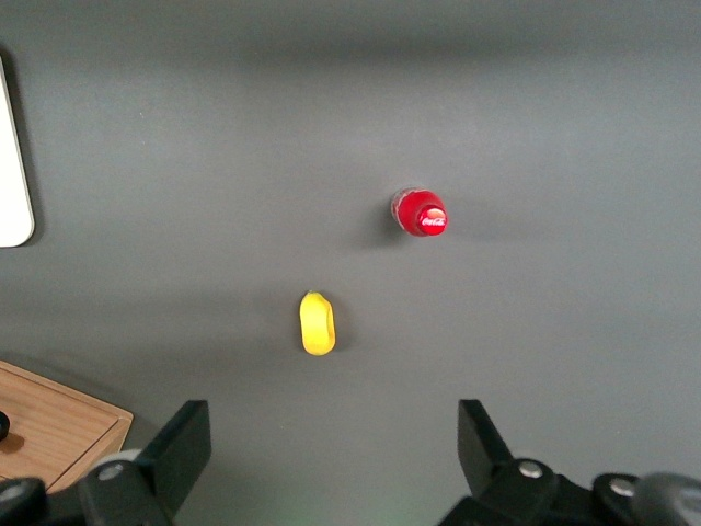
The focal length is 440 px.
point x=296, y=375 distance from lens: 0.623 metres.
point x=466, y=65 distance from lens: 0.544 metres.
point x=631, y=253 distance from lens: 0.606 metres.
